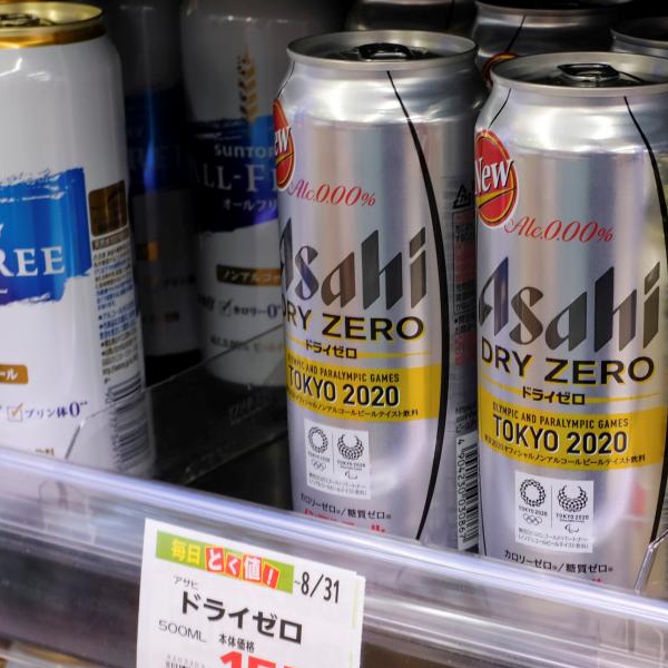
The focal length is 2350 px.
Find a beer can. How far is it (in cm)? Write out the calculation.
Position in the image: (587, 314)
Endpoints: (591, 52), (591, 579)
Apparent size = 579 - 52 = 527 px
Actual size: about 14.8 cm
Depth = focal length * actual size / apparent size = 2350 * 14.8 / 527 = 66.0 cm
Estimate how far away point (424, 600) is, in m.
0.64
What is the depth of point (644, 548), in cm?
69.0
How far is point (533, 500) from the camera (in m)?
0.68
